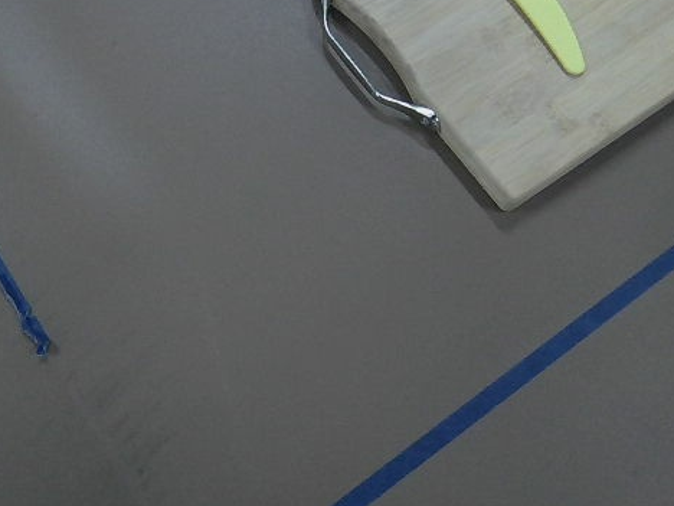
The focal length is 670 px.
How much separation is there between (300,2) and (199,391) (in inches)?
9.06

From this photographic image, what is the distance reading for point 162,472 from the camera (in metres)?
0.32

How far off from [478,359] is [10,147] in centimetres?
27.5

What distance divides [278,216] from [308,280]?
1.51 inches

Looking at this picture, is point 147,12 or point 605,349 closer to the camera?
point 605,349

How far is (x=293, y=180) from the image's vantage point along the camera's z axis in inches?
14.22

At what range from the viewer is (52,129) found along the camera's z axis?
36.6cm

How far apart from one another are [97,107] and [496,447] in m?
0.28

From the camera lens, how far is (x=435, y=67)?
14.49 inches

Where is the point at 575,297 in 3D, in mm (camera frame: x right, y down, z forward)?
(122, 23, 347)

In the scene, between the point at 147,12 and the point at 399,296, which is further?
the point at 147,12

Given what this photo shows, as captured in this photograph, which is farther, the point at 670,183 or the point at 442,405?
the point at 670,183

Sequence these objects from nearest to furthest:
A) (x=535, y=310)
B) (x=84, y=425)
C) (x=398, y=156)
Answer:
(x=84, y=425), (x=535, y=310), (x=398, y=156)

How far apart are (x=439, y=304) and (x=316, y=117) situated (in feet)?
0.41

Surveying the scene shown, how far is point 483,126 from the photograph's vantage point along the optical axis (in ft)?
1.18

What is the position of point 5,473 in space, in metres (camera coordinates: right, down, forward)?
(-0.158, 0.105, 0.315)

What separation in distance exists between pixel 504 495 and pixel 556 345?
77 mm

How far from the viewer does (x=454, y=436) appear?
32.6 centimetres

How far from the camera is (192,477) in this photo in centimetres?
31.7

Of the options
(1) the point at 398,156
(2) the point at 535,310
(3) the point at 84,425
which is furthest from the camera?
(1) the point at 398,156

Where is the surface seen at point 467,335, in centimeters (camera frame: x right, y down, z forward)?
(6.5, 4.1, 34.0)

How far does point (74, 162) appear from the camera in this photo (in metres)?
0.36

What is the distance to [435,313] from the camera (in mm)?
343
